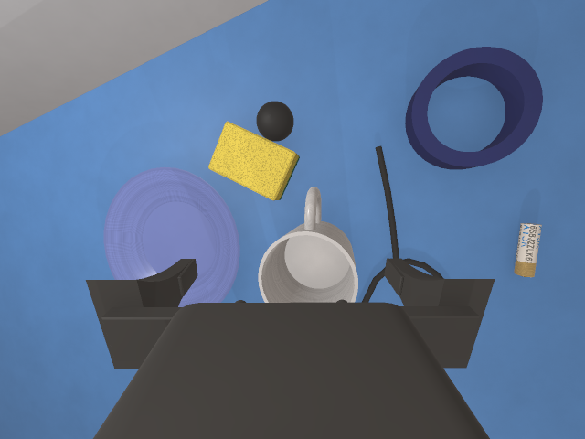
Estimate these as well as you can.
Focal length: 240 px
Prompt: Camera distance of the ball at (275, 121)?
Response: 23.5 centimetres

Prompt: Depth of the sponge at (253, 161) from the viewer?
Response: 25.5 centimetres

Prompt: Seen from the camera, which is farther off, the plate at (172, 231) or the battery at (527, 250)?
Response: the plate

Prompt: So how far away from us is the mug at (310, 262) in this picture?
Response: 27.6 centimetres

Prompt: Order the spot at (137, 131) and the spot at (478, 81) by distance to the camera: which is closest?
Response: the spot at (478, 81)

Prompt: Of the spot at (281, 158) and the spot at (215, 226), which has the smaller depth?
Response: the spot at (281, 158)

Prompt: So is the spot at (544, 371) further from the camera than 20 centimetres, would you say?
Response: yep

